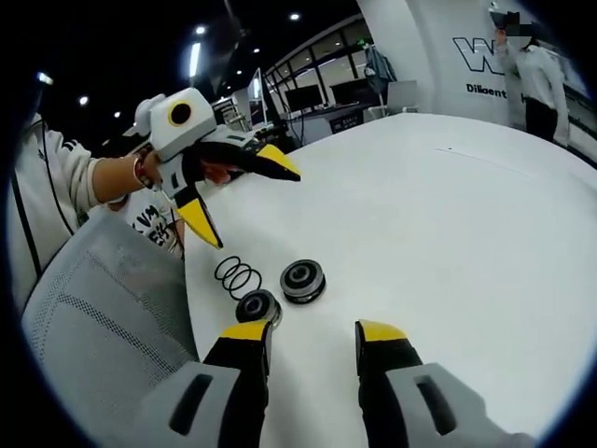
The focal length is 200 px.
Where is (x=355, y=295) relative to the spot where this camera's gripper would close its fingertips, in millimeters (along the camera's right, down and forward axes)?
(40, -3, 40)

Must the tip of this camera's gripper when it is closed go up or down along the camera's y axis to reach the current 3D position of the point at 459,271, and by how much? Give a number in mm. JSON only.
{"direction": "up", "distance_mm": 23}

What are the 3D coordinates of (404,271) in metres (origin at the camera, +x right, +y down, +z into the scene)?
(0.092, 0.039, 0.167)

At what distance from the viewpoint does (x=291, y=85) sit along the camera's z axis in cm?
378.0

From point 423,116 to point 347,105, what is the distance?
1610mm

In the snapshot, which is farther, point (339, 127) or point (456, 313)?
point (339, 127)

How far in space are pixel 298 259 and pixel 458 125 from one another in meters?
0.778

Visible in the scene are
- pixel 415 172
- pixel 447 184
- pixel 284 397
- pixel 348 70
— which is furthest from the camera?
pixel 348 70

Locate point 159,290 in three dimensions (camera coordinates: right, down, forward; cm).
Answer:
(-21.2, 8.9, 21.8)

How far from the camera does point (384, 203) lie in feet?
0.852

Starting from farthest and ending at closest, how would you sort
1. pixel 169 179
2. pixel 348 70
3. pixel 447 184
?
pixel 348 70 > pixel 447 184 > pixel 169 179

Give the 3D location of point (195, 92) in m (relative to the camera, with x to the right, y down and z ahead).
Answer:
(-0.117, -0.143, 0.146)

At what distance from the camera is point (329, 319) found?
6.07 inches

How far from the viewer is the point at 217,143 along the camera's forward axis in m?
0.184

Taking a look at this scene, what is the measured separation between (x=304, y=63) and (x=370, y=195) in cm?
459.9

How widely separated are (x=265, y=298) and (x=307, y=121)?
7.447 feet

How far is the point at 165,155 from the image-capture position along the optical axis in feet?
0.525

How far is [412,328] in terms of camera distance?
122mm

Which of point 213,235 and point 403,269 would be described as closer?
point 213,235

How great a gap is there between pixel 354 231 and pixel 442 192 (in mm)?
153

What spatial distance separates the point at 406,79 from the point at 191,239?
8.283ft

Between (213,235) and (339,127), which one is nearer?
(213,235)

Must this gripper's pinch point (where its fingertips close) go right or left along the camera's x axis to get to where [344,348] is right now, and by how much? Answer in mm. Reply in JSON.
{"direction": "right", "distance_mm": 25}

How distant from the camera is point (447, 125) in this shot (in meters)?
0.524

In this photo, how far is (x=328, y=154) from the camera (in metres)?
0.519

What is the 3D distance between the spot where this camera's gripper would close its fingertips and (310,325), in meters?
0.036

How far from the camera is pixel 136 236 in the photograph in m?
0.242
